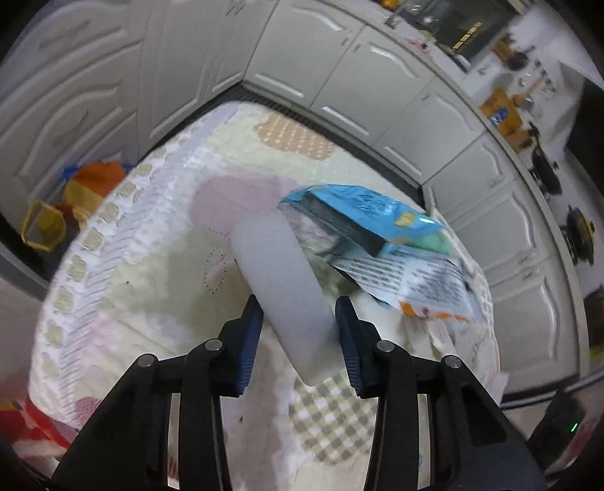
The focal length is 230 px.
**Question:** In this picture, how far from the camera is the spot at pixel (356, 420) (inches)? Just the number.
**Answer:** 6.0

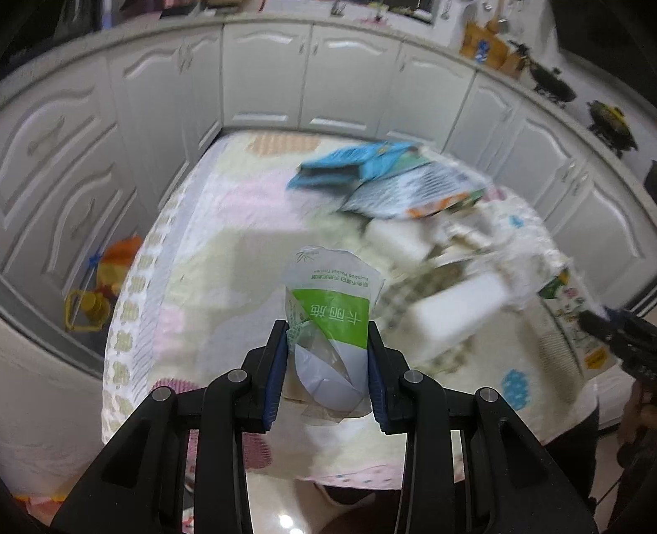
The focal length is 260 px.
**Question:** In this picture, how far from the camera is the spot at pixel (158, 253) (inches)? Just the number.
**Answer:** 8.0

